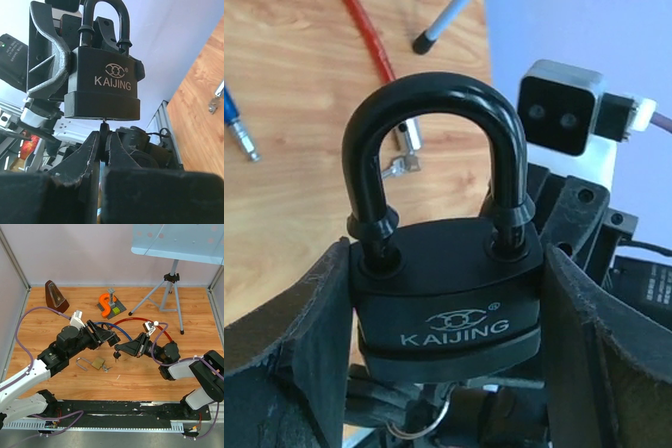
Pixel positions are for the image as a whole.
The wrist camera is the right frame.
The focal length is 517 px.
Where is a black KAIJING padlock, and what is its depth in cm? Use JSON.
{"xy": [448, 294], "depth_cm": 12.5}
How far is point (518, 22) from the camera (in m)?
0.784
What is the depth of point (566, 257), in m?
0.131
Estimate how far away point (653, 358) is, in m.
0.074
